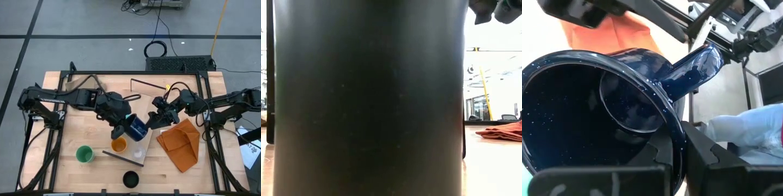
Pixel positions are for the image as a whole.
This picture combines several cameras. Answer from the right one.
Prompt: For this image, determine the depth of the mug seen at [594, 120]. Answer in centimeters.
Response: About 15 cm.

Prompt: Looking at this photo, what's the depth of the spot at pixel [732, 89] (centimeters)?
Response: Looks like 209 cm.

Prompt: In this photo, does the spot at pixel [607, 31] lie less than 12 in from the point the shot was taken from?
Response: no

